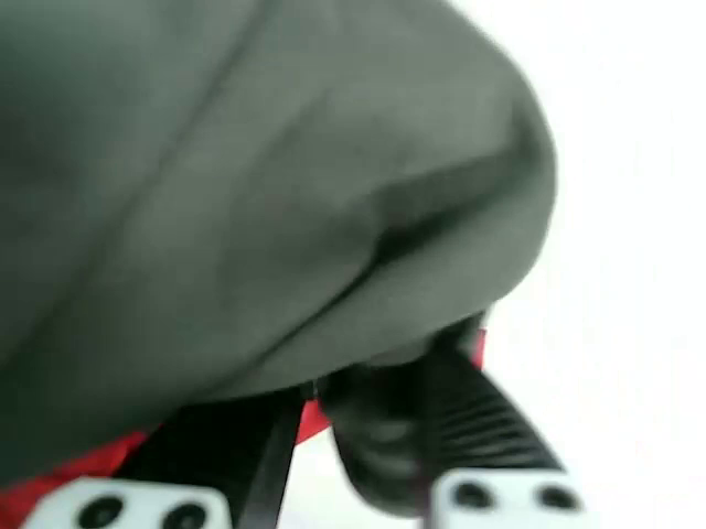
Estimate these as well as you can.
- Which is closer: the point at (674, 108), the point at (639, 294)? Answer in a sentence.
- That's the point at (674, 108).
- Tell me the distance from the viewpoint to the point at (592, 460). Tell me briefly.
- Somewhere near 18.8cm.
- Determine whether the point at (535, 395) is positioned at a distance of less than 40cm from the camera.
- Yes
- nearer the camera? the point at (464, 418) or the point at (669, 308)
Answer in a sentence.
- The point at (464, 418) is nearer.
